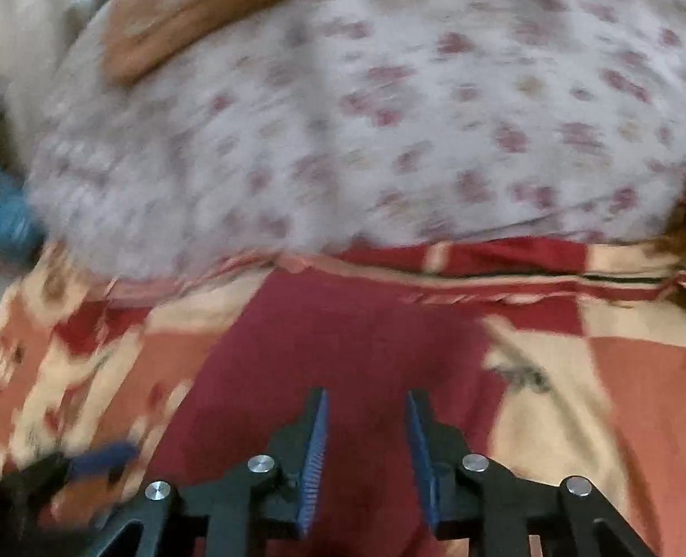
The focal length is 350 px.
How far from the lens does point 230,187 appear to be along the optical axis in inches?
14.61

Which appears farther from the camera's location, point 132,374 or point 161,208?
point 161,208

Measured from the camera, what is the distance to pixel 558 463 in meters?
0.151

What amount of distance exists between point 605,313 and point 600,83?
216 mm

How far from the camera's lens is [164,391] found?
1.019 ft

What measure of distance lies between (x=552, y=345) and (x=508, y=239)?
0.342ft

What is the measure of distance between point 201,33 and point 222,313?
0.350 meters

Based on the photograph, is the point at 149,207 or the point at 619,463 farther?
the point at 149,207

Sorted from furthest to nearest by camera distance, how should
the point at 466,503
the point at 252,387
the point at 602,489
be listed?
1. the point at 252,387
2. the point at 602,489
3. the point at 466,503

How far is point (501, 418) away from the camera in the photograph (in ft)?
0.621

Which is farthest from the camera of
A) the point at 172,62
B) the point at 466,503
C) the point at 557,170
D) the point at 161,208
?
the point at 161,208

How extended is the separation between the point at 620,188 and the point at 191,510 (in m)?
0.356

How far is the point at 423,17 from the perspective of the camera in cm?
25.6

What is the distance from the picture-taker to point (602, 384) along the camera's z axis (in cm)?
17.3

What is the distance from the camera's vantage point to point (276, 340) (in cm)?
24.0

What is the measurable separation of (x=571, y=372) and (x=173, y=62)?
1.751ft

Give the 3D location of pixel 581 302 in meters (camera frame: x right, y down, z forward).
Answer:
(0.201, 0.016, 0.240)

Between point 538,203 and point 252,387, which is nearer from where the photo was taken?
point 252,387

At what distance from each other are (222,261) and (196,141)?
0.509 ft

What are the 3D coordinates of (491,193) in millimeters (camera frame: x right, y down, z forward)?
(129, -77, 277)

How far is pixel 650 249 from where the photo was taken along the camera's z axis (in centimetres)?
22.4

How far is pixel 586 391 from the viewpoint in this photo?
0.570ft

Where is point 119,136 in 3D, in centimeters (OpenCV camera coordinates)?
(-36.0, -23.7, 43.6)
